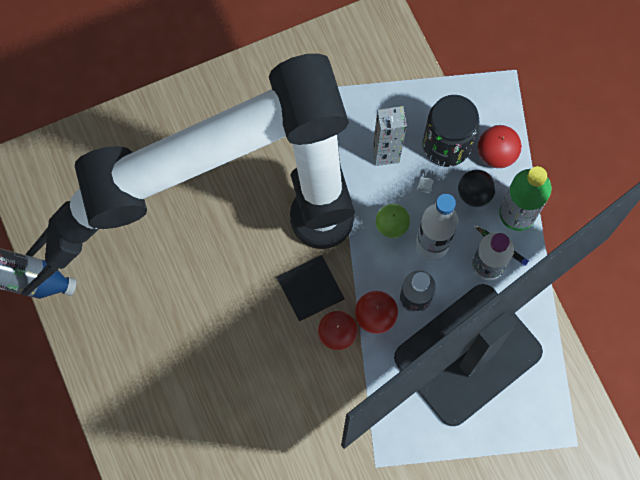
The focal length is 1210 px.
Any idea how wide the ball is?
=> about 0.06 m
